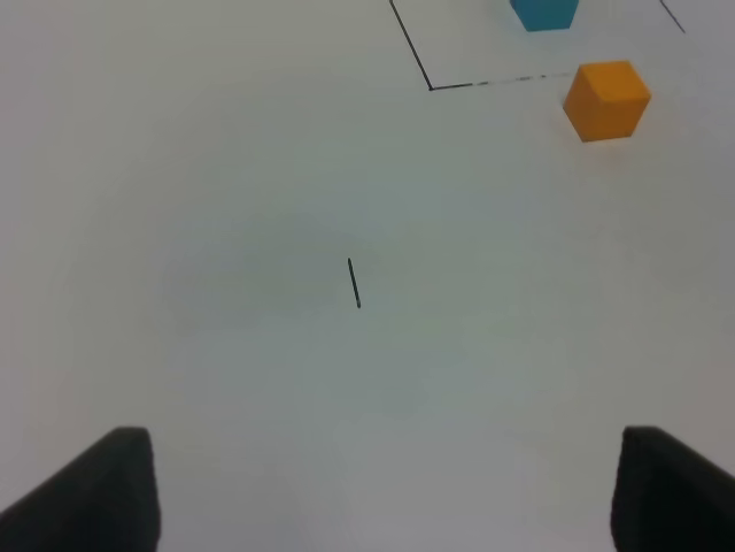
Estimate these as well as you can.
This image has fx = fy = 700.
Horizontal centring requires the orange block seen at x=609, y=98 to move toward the left.
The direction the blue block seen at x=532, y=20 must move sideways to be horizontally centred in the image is left.
